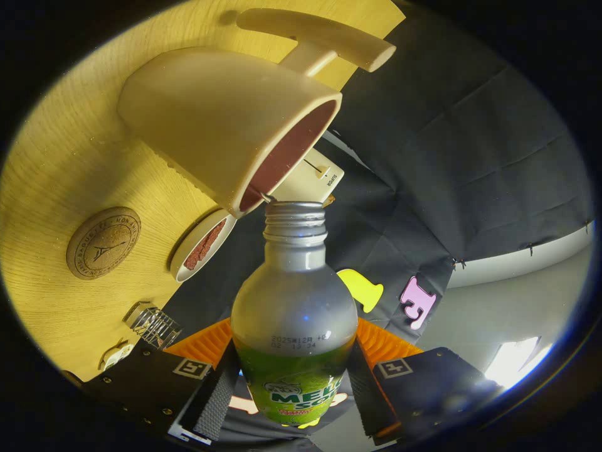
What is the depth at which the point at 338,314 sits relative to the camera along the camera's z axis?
84 mm

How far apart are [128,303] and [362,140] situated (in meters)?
1.044

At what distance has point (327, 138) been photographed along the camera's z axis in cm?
95.8

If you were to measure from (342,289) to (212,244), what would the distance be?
437 millimetres

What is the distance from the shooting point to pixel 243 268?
2.186 feet

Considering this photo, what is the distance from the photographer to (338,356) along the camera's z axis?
0.082m

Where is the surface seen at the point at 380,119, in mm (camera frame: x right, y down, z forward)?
(348, -527, 726)

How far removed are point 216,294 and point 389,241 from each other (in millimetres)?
809

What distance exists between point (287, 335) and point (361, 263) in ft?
2.725

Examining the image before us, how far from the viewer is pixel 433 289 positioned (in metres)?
1.026

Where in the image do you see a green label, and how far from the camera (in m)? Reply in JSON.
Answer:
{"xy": [293, 366], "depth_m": 0.074}

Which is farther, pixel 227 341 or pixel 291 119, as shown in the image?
pixel 227 341

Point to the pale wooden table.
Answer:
(66, 176)

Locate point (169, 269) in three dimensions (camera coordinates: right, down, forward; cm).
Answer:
(-26.1, 9.8, 34.2)

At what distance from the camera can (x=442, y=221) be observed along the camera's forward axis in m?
0.992

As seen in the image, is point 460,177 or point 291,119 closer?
point 291,119

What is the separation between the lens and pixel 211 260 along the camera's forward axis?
0.634 meters

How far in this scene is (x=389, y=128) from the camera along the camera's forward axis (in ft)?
2.444

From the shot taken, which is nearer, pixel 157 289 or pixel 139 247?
pixel 139 247
